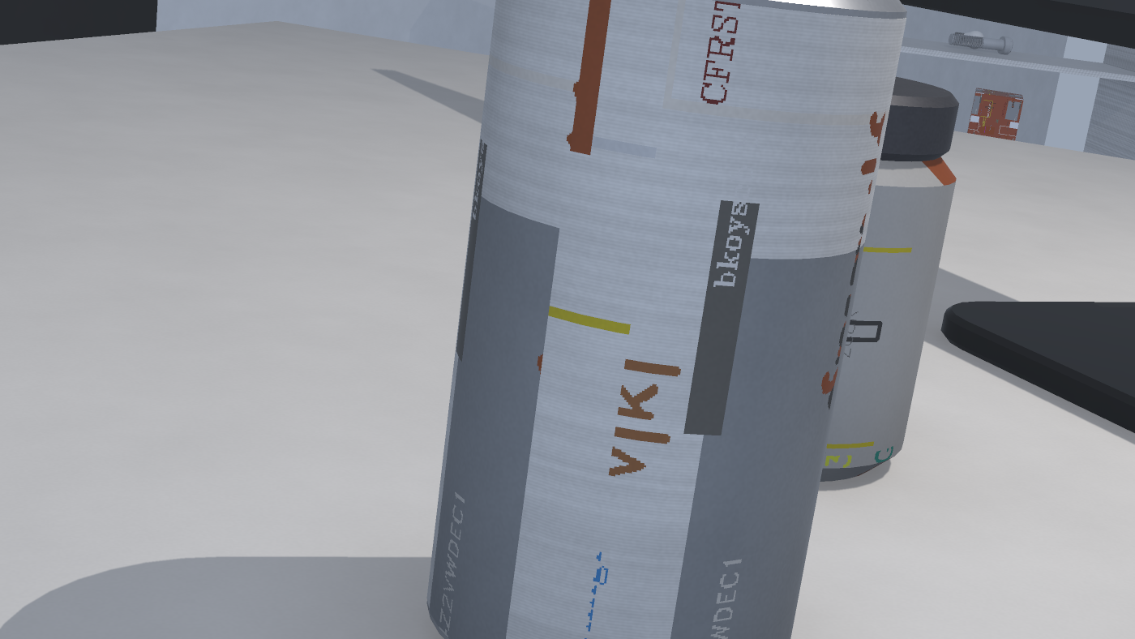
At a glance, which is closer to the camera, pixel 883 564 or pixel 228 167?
pixel 883 564

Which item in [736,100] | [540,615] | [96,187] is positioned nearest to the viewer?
[736,100]

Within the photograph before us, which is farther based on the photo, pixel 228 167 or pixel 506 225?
pixel 228 167

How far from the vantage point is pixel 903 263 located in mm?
355

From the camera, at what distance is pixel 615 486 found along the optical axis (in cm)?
23.6

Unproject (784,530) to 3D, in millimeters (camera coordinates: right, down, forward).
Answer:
(36, 35, 249)

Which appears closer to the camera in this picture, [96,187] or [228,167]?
[96,187]

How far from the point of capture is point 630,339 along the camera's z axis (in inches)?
9.03

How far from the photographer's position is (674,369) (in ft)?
0.755

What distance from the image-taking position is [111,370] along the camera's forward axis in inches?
15.04

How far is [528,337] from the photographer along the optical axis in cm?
23.7

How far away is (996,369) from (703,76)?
11.97 inches

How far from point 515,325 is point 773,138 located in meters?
0.050

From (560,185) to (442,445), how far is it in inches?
5.69

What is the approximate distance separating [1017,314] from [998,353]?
42 mm

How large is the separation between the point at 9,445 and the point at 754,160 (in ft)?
0.616

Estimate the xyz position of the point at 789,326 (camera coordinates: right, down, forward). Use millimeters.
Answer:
(34, 1, 234)

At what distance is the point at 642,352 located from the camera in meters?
0.230

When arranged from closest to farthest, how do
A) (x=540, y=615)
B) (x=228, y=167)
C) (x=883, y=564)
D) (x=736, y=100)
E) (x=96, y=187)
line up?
(x=736, y=100) < (x=540, y=615) < (x=883, y=564) < (x=96, y=187) < (x=228, y=167)

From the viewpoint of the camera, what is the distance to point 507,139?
0.776 feet

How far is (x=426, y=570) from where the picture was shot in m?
0.295

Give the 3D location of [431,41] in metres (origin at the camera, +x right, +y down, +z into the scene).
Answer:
(-0.266, -0.543, 2.972)

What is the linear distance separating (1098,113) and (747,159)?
7.140 feet
